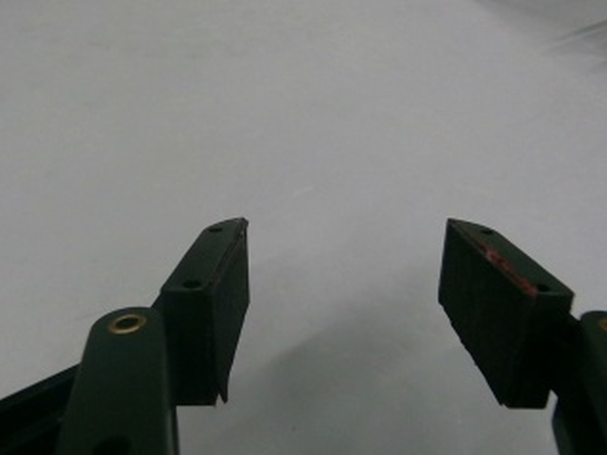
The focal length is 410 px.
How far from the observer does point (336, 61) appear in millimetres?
231

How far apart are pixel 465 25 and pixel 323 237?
0.190 m

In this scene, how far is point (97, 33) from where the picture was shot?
0.270m

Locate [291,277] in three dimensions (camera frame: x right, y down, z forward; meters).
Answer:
(-0.004, 0.017, 0.139)

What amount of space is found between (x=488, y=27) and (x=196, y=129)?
19.0cm

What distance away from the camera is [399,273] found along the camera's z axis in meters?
0.138

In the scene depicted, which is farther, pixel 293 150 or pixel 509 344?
pixel 293 150

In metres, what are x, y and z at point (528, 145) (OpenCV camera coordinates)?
(0.098, -0.036, 0.178)

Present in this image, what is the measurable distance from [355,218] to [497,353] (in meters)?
0.084

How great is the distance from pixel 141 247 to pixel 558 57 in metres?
0.236

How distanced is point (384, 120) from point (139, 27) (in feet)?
0.607

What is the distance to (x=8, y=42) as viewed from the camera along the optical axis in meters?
0.266

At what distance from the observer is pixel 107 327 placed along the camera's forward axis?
0.066 meters

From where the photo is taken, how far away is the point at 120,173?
17.8 centimetres

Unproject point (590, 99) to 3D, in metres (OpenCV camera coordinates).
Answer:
(0.139, -0.062, 0.197)

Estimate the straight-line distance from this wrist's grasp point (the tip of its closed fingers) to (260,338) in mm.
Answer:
37

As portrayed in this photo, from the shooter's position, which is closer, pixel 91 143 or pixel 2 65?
pixel 91 143

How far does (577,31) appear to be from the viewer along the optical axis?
243mm

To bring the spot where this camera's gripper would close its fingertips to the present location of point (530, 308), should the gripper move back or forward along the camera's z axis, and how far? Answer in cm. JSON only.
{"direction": "back", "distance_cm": 4.5}

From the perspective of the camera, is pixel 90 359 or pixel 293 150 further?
pixel 293 150

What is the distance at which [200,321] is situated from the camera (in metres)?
0.071

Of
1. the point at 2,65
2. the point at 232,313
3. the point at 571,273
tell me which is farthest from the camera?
the point at 2,65

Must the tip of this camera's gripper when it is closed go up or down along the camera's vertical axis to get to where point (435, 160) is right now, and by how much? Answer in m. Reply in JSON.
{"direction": "up", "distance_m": 0.036}

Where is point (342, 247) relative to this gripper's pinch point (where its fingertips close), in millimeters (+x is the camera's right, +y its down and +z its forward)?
(4, -1, 33)

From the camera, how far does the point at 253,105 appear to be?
0.207m

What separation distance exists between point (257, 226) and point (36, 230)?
3.38 inches

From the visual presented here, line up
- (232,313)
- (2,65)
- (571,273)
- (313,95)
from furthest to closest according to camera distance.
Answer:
(2,65), (313,95), (571,273), (232,313)
